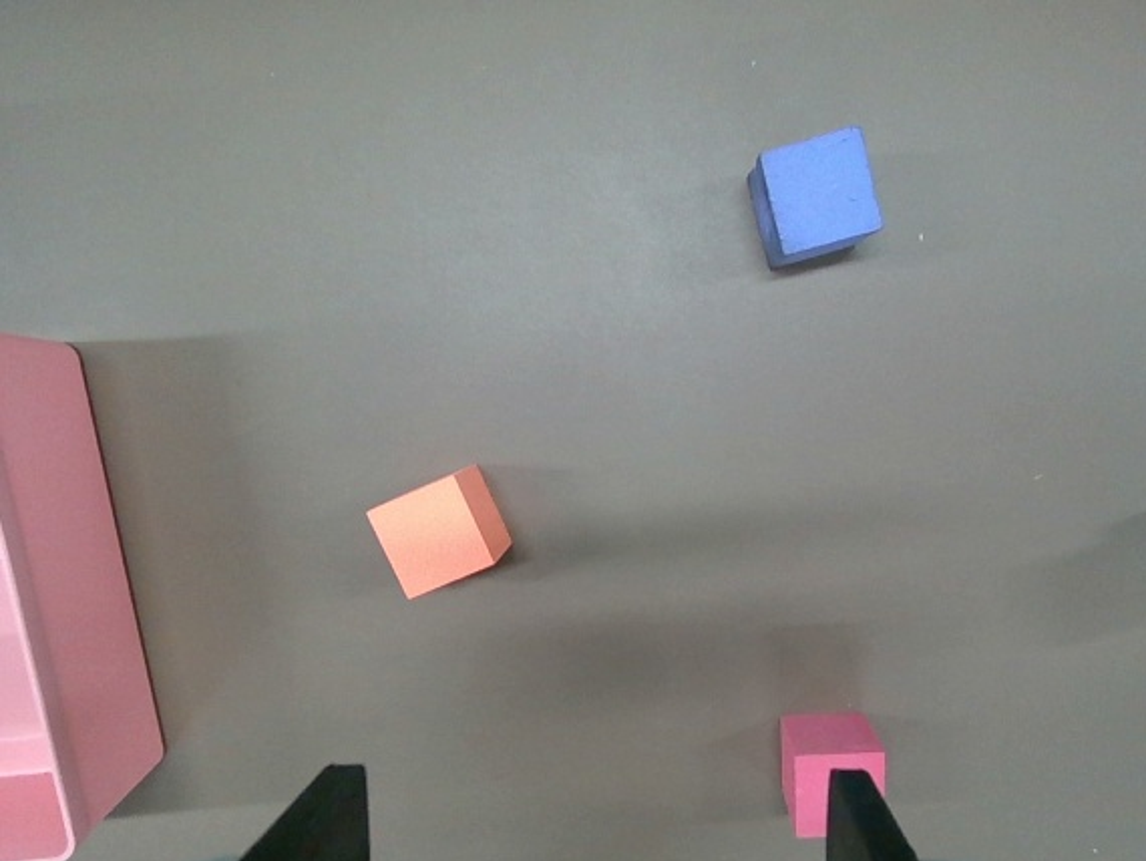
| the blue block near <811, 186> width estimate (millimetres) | 67 |
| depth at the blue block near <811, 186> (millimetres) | 440 |
